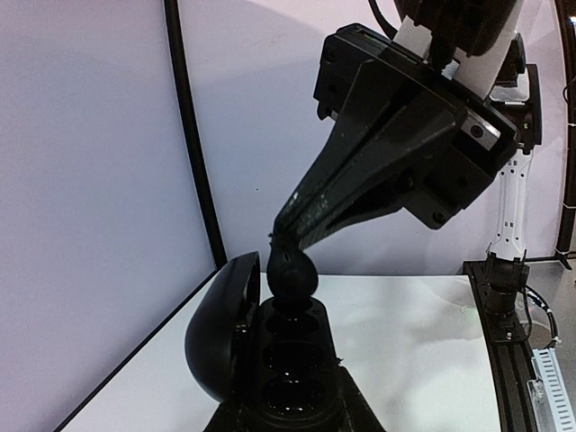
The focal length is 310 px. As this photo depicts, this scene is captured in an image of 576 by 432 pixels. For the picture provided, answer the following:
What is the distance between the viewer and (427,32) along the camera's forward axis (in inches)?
4.37

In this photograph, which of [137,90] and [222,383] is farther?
[137,90]

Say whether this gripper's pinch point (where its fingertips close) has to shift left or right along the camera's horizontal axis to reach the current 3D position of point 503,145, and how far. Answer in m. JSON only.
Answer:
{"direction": "right", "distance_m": 0.097}

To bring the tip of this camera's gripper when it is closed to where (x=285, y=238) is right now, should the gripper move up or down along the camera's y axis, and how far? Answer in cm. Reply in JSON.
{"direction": "up", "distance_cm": 4.7}

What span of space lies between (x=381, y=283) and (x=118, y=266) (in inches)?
24.34

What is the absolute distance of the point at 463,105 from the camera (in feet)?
0.338

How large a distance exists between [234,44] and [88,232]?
58.0cm

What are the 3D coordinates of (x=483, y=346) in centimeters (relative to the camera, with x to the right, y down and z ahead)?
(37.1, 23.7, 44.5)

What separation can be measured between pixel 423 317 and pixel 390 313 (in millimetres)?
73

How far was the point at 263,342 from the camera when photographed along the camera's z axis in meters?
0.083

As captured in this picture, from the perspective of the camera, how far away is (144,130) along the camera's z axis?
689 millimetres

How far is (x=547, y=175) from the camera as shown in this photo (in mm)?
553

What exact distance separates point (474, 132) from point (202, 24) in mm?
841

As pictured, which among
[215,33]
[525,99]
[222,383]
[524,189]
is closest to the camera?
[222,383]

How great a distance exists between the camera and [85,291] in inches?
20.77

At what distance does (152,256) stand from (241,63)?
541mm

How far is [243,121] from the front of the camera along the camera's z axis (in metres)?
0.793

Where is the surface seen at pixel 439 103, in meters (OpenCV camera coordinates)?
(0.062, -0.044, 0.104)

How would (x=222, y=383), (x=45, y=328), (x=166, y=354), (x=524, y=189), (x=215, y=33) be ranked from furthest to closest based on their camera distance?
1. (x=215, y=33)
2. (x=166, y=354)
3. (x=45, y=328)
4. (x=524, y=189)
5. (x=222, y=383)

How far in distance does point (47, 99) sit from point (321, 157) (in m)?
0.596

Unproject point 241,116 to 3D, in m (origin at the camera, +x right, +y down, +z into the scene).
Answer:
(-0.104, -0.268, 0.791)

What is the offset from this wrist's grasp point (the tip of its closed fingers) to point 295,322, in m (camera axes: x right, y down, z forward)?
(0.002, -0.020, 0.002)

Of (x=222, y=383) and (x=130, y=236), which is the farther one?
(x=130, y=236)

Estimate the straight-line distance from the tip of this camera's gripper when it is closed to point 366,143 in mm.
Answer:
86

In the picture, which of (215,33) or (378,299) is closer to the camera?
(378,299)

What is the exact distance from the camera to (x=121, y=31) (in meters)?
0.578

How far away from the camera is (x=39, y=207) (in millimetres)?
439
